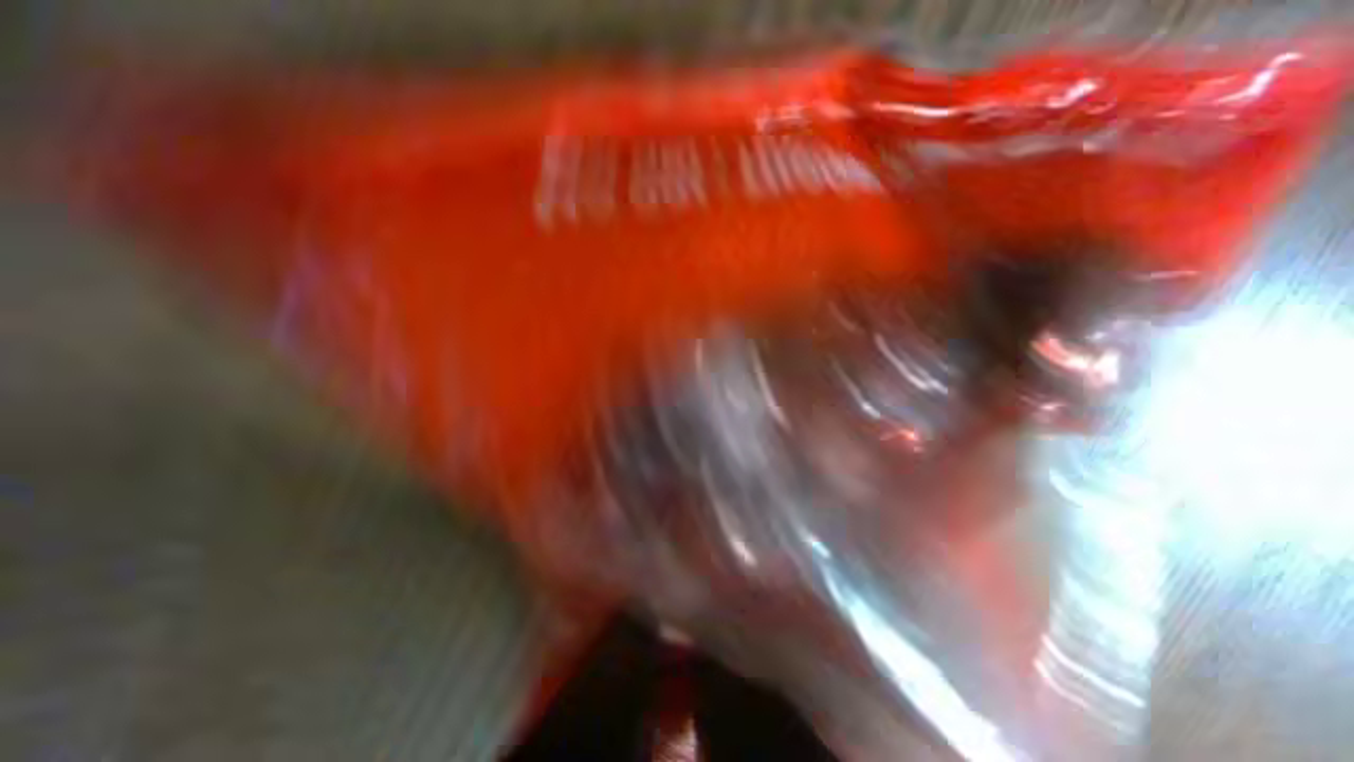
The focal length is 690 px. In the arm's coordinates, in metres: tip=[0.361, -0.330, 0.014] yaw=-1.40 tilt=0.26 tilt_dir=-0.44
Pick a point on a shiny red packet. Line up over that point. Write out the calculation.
Shiny red packet: at (699, 236)
Spot straight below the gripper: (654, 570)
Gap right in the picture ≈ 0.007 m
Gap up in the picture ≈ 0.053 m
Picture right, in the arm's axes = (cos(yaw), sin(yaw)) = (cos(-1.40), sin(-1.40)) = (0.170, -0.985)
Picture up, in the arm's axes = (-sin(yaw), cos(yaw)) = (0.985, 0.170)
Move = gap right · picture right + gap up · picture up = 0.007 · (0.170, -0.985) + 0.053 · (0.985, 0.170) = (0.053, 0.002) m
Target = tip + move = (0.361, -0.330) + (0.053, 0.002) = (0.414, -0.328) m
Distance to move = √(0.053² + 0.002²) = 0.053 m
Already lined up (within 0.02 m)? 0.053 ≥ 0.02, so no
